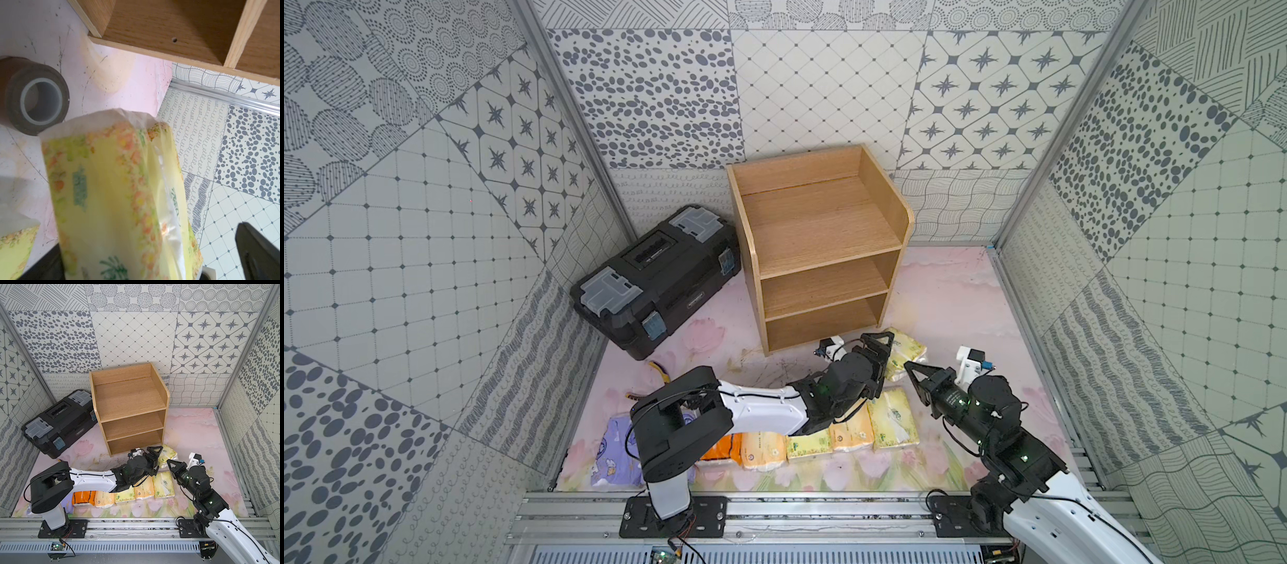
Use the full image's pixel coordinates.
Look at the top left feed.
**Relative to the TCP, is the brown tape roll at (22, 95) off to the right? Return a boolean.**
False

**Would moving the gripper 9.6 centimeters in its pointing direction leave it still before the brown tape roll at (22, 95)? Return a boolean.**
False

